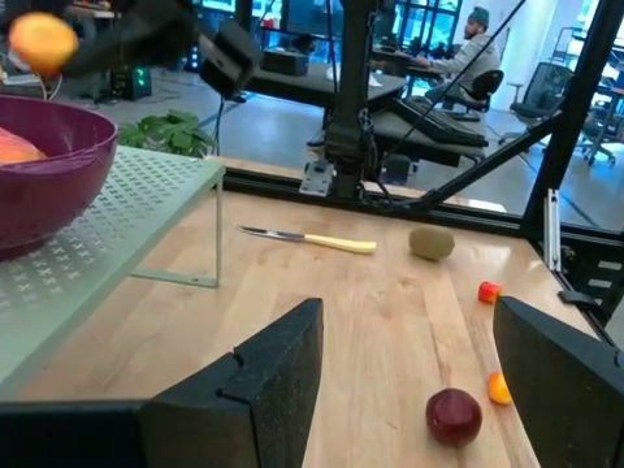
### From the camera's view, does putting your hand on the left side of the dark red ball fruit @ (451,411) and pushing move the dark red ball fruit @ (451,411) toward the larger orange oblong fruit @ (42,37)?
no

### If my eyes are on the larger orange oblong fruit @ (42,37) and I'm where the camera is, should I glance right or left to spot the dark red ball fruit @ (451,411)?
right

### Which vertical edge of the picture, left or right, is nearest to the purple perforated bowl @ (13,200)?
left

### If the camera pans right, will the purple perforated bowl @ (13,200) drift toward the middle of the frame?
no

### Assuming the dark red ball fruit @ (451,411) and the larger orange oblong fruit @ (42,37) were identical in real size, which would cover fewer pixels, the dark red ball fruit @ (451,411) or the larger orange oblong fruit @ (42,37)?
the dark red ball fruit

